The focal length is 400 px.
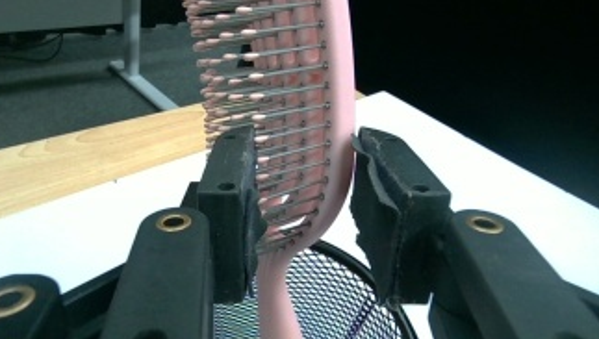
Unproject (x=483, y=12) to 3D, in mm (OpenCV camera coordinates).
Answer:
(411, -354, 928)

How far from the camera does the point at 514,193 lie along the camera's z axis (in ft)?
1.442

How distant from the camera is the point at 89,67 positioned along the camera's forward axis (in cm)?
173.6

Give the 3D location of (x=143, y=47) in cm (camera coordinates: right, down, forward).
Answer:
(-79.1, -62.1, 201.4)

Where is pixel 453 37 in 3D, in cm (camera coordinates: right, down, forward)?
(37.2, -31.9, 99.8)

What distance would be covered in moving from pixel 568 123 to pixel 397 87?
44.6cm

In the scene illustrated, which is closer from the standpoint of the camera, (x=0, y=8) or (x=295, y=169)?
(x=295, y=169)

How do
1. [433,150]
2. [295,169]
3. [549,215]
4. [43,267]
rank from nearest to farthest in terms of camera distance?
[295,169], [43,267], [549,215], [433,150]

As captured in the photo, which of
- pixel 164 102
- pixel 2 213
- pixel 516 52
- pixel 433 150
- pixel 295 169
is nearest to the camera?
pixel 295 169

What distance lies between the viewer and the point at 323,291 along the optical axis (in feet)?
0.536

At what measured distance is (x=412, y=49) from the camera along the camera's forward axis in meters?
1.101

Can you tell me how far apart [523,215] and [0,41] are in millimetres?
2027

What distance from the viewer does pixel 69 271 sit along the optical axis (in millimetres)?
230

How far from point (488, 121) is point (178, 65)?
1463 mm

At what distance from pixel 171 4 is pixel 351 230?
87.39 inches

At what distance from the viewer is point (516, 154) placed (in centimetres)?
91.8

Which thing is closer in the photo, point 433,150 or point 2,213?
point 2,213

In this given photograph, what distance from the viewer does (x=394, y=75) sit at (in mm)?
1172

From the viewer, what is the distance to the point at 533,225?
399 millimetres

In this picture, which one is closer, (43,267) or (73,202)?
(43,267)

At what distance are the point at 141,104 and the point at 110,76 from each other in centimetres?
26.4

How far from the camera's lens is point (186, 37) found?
7.341 ft

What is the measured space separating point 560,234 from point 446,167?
0.405 ft
